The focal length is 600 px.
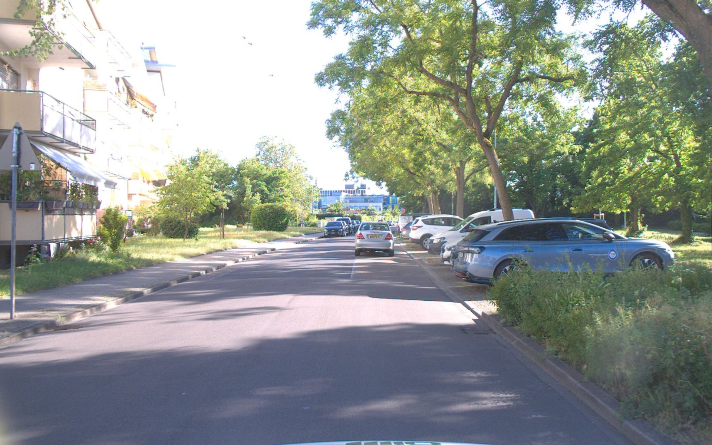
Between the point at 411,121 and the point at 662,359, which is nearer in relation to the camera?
the point at 662,359

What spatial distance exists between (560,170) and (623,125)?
207 ft

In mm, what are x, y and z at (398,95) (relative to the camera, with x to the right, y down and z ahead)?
(1515, -4901, 24877)

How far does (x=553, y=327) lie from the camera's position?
7.12 metres

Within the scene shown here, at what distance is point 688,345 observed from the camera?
524 centimetres

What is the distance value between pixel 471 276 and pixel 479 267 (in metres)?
0.29

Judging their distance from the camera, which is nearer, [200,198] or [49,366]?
[49,366]

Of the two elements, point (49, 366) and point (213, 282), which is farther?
point (213, 282)

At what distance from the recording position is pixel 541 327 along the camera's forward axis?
7.81 metres

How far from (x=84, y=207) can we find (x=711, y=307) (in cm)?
1758

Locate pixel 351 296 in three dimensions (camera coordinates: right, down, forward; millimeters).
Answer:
(-216, 1593, 12945)

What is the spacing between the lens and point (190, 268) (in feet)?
67.1

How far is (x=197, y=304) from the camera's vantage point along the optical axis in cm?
1195

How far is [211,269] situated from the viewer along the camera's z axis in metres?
20.1

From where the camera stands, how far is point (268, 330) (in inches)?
341

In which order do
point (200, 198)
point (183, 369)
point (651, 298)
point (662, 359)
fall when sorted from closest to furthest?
point (662, 359), point (183, 369), point (651, 298), point (200, 198)

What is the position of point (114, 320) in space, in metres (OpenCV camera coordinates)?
(-4.25, 1.66, 10.27)

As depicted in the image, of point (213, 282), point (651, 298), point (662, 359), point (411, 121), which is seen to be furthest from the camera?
point (411, 121)

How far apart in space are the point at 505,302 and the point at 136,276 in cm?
1205

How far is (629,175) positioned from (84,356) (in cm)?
3397

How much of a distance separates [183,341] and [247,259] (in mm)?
17998

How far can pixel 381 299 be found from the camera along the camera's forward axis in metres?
12.4

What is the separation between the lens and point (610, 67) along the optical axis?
948cm
